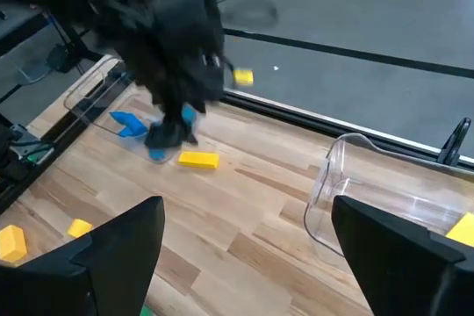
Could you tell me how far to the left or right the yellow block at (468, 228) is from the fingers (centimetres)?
right 31.2
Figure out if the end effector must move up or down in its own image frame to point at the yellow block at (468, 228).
down
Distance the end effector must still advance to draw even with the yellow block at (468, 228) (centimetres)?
22.5
